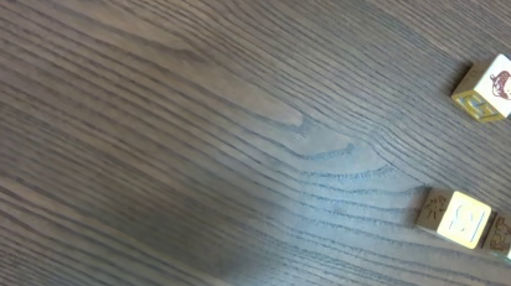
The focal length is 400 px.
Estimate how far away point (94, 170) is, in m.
0.249
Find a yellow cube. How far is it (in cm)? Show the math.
Location: (455, 217)
Endpoints: (424, 203), (484, 228)
Size in the image = √((484 − 424)² + (228 − 203)²) = 65 px
True size ≈ 4.2 cm
Depth = focal length × true size ÷ size in the image = 400 × 4.2 ÷ 65 = 25.8 cm
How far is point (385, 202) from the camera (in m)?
0.285
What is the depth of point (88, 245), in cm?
25.2
